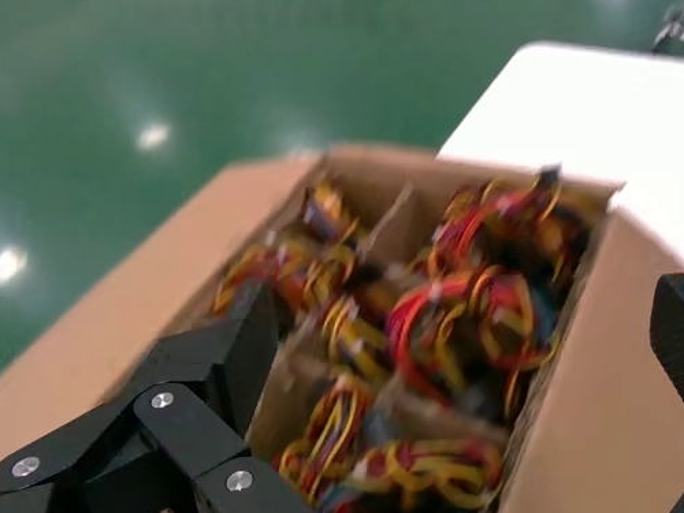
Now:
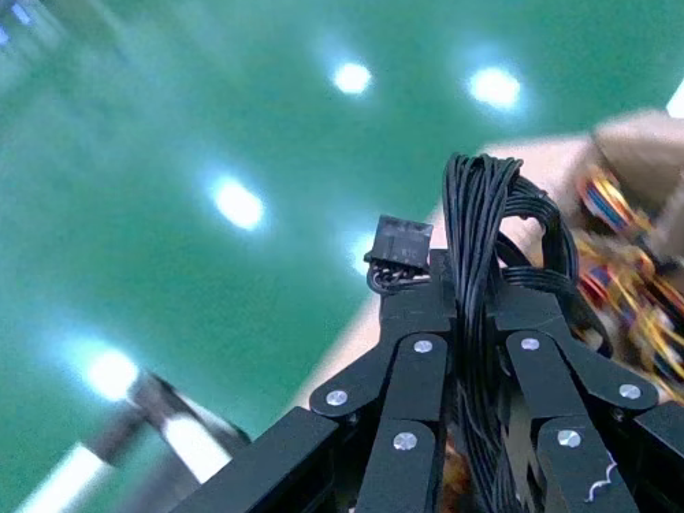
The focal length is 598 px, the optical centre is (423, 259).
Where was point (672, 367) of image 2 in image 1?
[355, 356]
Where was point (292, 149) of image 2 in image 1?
[66, 194]
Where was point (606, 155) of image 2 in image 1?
[332, 171]
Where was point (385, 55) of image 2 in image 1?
[185, 109]
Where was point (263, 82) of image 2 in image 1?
[41, 121]
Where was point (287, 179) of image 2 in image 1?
[57, 226]
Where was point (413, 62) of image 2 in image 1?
[215, 118]
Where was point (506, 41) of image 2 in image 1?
[310, 110]
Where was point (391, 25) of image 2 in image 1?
[196, 81]
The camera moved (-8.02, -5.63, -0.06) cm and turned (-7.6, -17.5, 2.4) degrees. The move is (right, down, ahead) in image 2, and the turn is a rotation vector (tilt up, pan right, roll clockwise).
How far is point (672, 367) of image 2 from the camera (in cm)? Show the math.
Match in image 1: (355, 356)
Lens distortion: small
Without the rotation = (355, 356) rotated by (7.6, 17.5, -2.4) degrees = (542, 275)
Shift in x = 542 - 672 = -130 px
Pixels from centre = 542 - 423 = 119 px
Depth = (focal length * move right - pixels from centre * move ahead) / shift = (598 * (-8.02) - 119 * (-0.06)) / (-130) = (-4795.96 - (-7.14)) / (-130) = -4788.82 / (-130) = 36.8 cm
